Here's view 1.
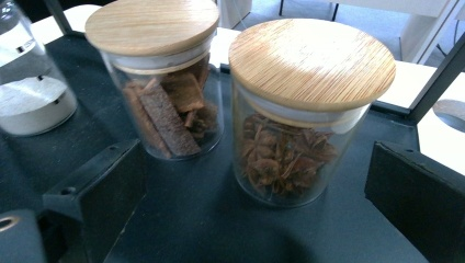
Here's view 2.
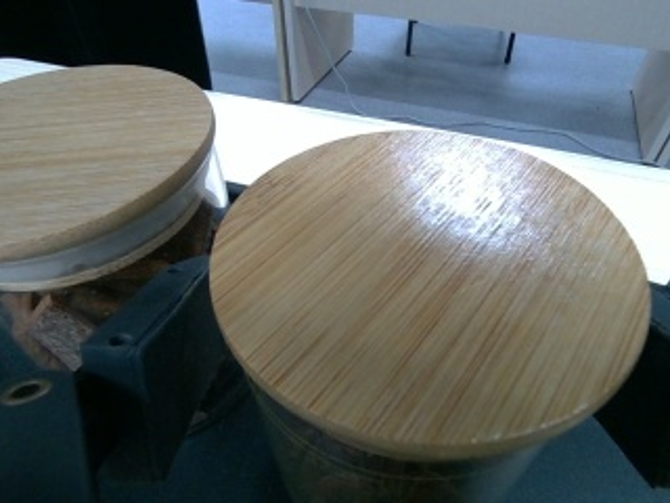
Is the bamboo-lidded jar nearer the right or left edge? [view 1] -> Right.
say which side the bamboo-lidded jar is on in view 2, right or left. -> Left.
